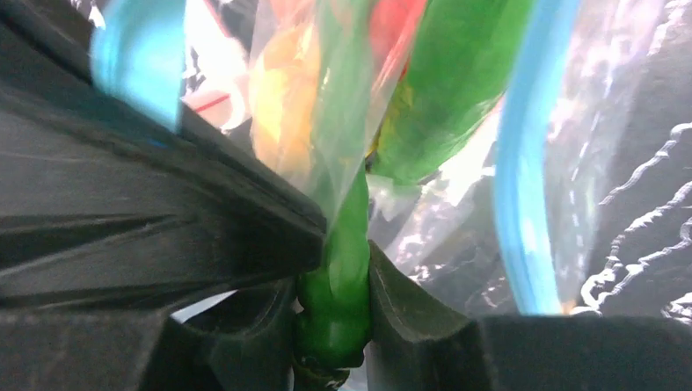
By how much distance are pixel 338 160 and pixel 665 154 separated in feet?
0.756

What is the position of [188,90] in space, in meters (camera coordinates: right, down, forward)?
(-0.115, -0.077, 0.275)

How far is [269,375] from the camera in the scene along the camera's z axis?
0.090 m

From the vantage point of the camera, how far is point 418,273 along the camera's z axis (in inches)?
11.45

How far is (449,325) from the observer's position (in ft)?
0.233

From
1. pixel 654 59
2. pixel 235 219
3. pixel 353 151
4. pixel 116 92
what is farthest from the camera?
pixel 654 59

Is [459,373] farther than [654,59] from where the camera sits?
No

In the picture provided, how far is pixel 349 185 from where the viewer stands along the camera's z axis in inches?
4.66

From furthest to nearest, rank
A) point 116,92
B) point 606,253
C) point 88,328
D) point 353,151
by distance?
point 606,253, point 353,151, point 116,92, point 88,328

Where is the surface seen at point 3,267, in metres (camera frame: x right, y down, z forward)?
(-0.064, 0.013, 0.069)

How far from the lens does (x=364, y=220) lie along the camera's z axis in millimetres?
120

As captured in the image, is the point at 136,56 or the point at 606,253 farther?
the point at 606,253

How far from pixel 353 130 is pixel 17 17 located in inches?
3.27

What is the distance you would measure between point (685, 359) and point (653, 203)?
277 mm

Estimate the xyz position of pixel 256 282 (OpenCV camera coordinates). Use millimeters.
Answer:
(-23, 23, 98)

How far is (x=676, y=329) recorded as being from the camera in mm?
34

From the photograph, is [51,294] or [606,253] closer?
[51,294]

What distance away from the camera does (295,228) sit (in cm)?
9.8

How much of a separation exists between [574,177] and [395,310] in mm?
221

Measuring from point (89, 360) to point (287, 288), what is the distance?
8.1 centimetres

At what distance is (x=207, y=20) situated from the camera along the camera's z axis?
0.261m

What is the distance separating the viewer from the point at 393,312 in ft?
0.279

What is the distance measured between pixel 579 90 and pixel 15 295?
275 millimetres
